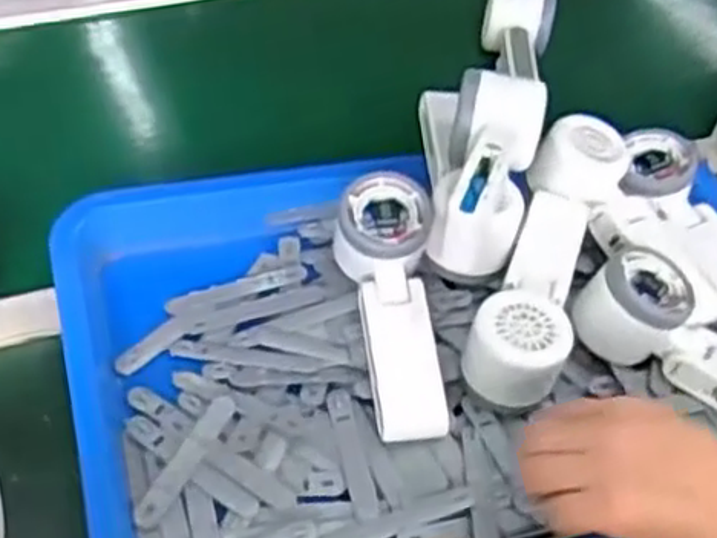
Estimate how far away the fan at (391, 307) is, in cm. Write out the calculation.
Endpoints: (376, 171), (401, 444)
Actual size ≈ 16.8 cm
Size in pixels = sqrt((401 - 376)^2 + (444 - 171)^2) = 274 px
Focal length ≈ 970 px
Distance = focal length * actual size / size in pixels = 970 * 16.8 / 274 = 59.5 cm
